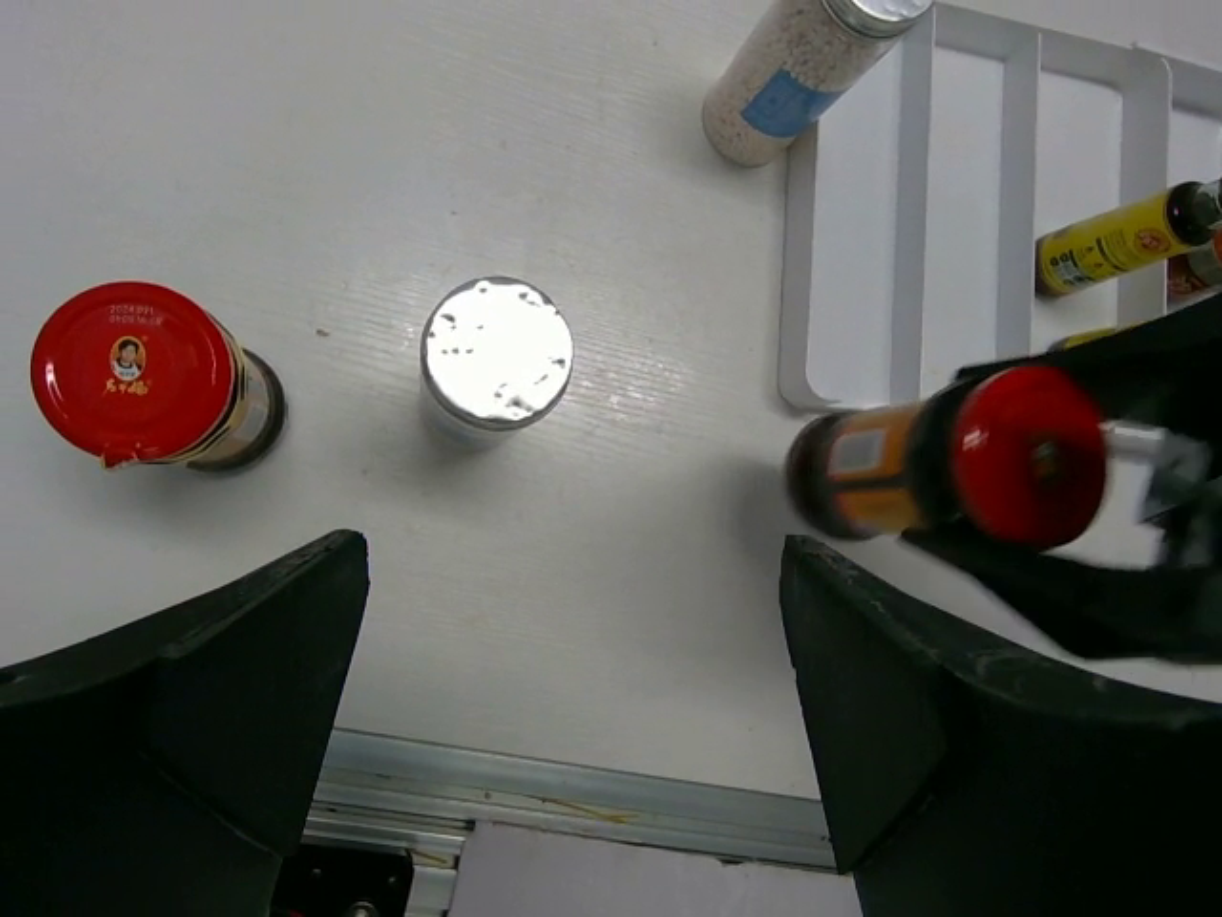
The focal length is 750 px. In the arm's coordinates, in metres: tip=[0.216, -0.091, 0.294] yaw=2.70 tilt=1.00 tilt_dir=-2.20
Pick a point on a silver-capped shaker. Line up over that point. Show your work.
Silver-capped shaker: at (495, 354)
Going straight down, the gripper lands at: (450, 537)
Error right in the picture ≈ 0.003 m
Error up in the picture ≈ 0.070 m
Picture right, in the arm's axes = (cos(yaw), sin(yaw)) = (cos(2.70), sin(2.70)) = (-0.904, 0.427)
Picture up, in the arm's axes = (-sin(yaw), cos(yaw)) = (-0.427, -0.904)
Move = error right × picture right + error up × picture up = 0.003 × (-0.904, 0.427) + 0.070 × (-0.427, -0.904) = (-0.033, -0.062) m
New position = tip + move = (0.216, -0.091) + (-0.033, -0.062) = (0.183, -0.153) m
Length of the move = √((-0.033)² + (-0.062)²) = 0.070 m
Lined up already (within 0.02 m)? 0.070 ≥ 0.02, so no
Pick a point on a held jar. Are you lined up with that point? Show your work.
Held jar: at (955, 459)
Going straight down, the gripper lands at: (450, 537)
Error right in the picture ≈ 0.155 m
Error up in the picture ≈ 0.029 m
Picture right, in the arm's axes = (cos(yaw), sin(yaw)) = (cos(2.70), sin(2.70)) = (-0.904, 0.427)
Picture up, in the arm's axes = (-sin(yaw), cos(yaw)) = (-0.427, -0.904)
Move = error right × picture right + error up × picture up = 0.155 × (-0.904, 0.427) + 0.029 × (-0.427, -0.904) = (-0.153, 0.040) m
New position = tip + move = (0.216, -0.091) + (-0.153, 0.040) = (0.063, -0.051) m
Length of the move = √((-0.153)² + 0.040²) = 0.158 m
Lined up (within 0.02 m)? 0.158 ≥ 0.02, so no
